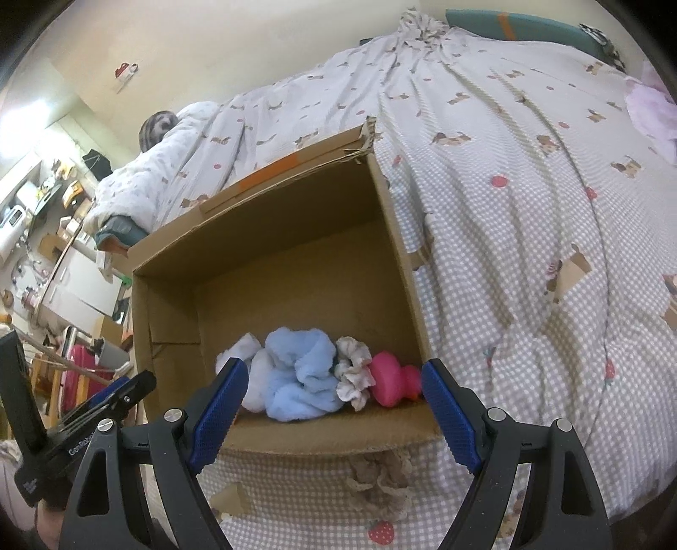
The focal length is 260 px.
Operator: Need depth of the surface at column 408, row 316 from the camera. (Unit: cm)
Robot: 22.9 cm
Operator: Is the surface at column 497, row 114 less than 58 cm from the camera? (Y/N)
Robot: Y
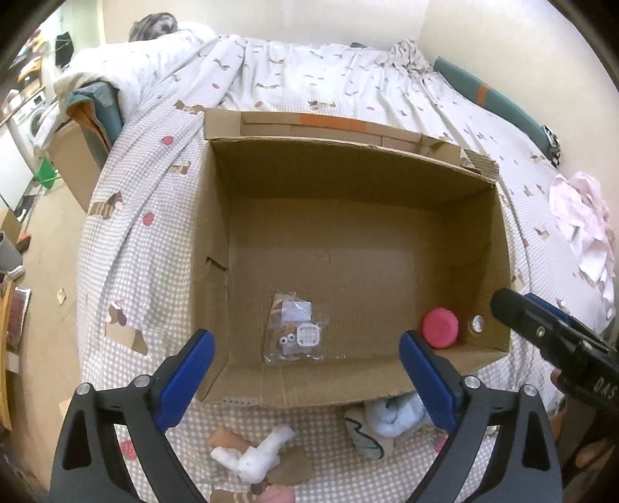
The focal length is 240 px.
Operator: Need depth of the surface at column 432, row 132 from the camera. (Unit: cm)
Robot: 51.8 cm
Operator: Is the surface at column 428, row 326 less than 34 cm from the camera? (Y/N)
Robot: Y
